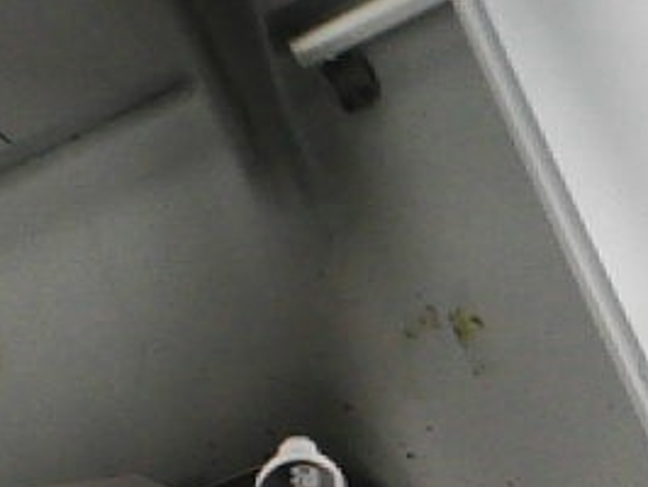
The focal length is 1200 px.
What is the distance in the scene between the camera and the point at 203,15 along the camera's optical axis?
17.9cm

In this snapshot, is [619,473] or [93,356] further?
[93,356]

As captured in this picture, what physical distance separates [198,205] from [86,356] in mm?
208

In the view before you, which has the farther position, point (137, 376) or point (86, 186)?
point (86, 186)

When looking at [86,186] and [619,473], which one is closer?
[619,473]

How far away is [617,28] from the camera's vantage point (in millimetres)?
435

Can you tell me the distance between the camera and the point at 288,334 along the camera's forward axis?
1254 millimetres

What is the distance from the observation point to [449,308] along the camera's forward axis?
1215 mm

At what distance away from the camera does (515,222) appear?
1.227 m

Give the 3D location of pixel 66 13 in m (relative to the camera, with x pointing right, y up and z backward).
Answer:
(-0.242, 0.215, -1.151)

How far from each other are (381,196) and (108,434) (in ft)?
1.272

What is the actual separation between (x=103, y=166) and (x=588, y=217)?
986 mm

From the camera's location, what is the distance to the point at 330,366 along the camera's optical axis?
122.9 cm

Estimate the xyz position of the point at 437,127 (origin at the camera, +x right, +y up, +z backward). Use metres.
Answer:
(0.119, 0.121, -1.287)

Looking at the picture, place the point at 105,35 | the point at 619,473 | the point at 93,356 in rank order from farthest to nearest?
the point at 93,356 > the point at 105,35 > the point at 619,473

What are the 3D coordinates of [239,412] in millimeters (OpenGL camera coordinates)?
(-88, -177, -1240)

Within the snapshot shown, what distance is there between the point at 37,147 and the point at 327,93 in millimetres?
331

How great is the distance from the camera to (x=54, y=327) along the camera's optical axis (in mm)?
1332

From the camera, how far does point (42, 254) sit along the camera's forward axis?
53.83 inches

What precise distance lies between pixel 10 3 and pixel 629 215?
0.798 meters

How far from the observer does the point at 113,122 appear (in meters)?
1.383

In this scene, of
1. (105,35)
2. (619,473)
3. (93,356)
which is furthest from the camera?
(93,356)

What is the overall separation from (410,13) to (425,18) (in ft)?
0.229
